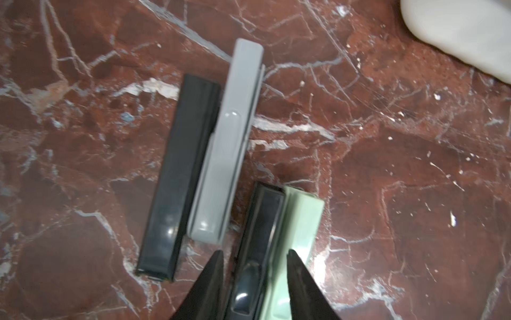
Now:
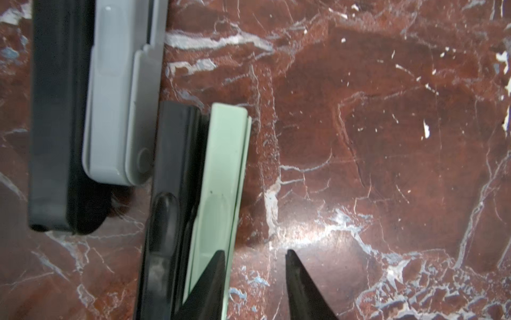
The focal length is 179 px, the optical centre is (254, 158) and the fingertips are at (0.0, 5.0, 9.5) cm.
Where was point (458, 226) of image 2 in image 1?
[477, 307]
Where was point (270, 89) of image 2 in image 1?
[328, 170]
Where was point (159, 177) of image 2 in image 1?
[249, 247]
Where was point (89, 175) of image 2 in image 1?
[189, 235]
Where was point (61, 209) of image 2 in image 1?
[165, 266]
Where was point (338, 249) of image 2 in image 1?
[372, 316]
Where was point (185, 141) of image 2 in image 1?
[275, 221]
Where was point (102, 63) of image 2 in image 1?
[218, 150]
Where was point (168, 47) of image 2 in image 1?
[252, 127]
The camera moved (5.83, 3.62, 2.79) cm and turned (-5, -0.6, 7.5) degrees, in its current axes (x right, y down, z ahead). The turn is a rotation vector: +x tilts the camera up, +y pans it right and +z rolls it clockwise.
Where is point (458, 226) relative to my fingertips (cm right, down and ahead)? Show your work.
Match in image 1: (477, 307)
Lens distortion: small, but non-square pixels can throw off triangulation
Depth ≈ 15.2 cm
Right of the camera ≈ 17.5 cm
Down from the camera ≈ 5.4 cm
Offset = (right, down, depth) − fingertips = (17.5, 5.4, 15.2) − (0.0, 5.0, 9.5) = (17.5, 0.4, 5.7) cm
If I closed now, would that point be between the fingertips? no
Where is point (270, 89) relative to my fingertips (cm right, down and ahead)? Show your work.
Match in image 1: (328, 170)
Lens distortion: small
With the camera's turn undone = (328, 170) rotated by (5, 0.6, -7.5) degrees = (330, 144)
Disparity in x = 330 − 270 = 60 px
Pixels from centre = 330 − 254 = 76 px
Depth = (focal length × move right − pixels from centre × move ahead) ÷ disparity = (179 × 5.83 − 76 × 2.79) ÷ 60 = (1043.57 − 212.04) ÷ 60 = 831.53 ÷ 60 = 13.9 cm
Right of the camera ≈ 1.2 cm
Down from the camera ≈ -5.0 cm
Offset = (right, down, depth) − fingertips = (1.2, -5.0, 13.9) − (0.0, 5.0, 9.5) = (1.2, -10.0, 4.4) cm
If I closed now, would that point be between the fingertips? no
